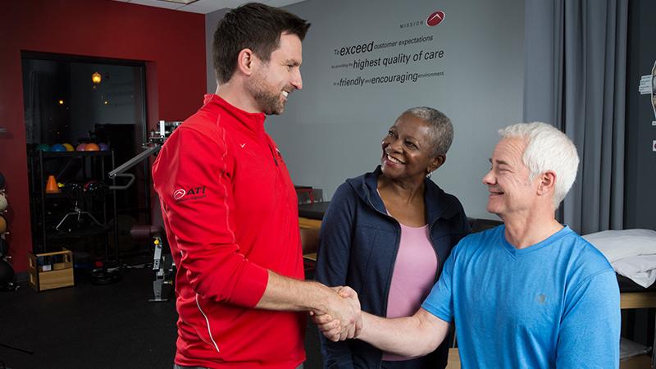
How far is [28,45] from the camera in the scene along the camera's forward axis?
547 cm

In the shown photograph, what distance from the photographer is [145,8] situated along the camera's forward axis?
6191 mm

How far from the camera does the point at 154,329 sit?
163 inches

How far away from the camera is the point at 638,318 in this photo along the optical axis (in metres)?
3.09

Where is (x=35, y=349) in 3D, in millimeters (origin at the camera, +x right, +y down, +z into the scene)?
(-1989, 1124, 3748)

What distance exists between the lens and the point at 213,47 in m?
1.47

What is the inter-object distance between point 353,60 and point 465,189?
1.72 meters

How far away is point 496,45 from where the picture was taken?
405 centimetres

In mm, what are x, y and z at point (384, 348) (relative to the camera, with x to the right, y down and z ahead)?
(164, 479, 1605)

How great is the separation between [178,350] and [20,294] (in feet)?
14.5

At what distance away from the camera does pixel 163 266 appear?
523 cm

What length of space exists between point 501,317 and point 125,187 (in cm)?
470

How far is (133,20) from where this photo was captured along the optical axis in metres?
6.12

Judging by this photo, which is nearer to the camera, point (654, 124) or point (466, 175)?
point (654, 124)

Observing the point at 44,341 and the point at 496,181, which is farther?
the point at 44,341

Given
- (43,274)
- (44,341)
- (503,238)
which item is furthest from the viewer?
(43,274)

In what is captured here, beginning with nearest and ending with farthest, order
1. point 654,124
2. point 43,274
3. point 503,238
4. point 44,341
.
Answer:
point 503,238
point 654,124
point 44,341
point 43,274

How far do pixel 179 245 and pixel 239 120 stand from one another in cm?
36

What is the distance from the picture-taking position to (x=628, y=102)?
10.3ft

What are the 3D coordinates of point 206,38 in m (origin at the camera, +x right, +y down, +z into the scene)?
(-1.49, -1.79, 6.76)

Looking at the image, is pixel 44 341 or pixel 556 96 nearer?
pixel 556 96

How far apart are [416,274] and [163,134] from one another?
13.5 feet

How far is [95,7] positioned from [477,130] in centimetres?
423
